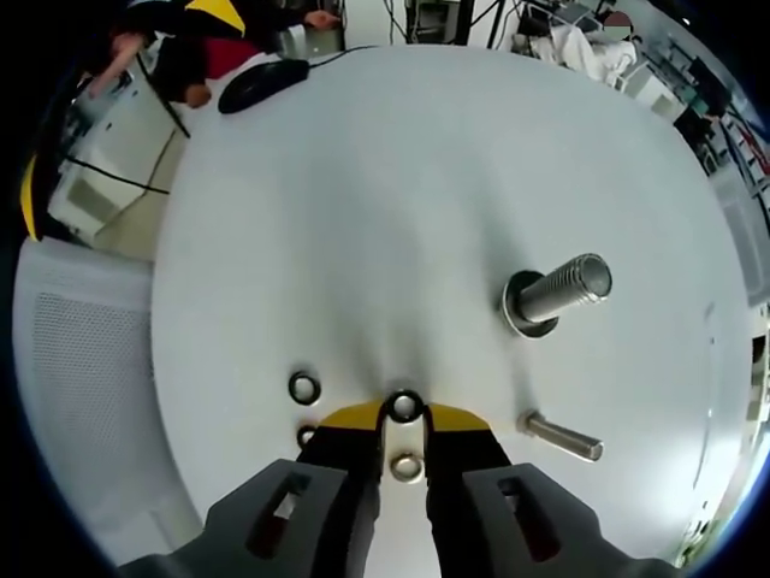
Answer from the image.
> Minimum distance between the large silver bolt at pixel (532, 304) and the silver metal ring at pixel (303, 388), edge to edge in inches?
3.8
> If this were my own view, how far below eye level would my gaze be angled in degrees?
75
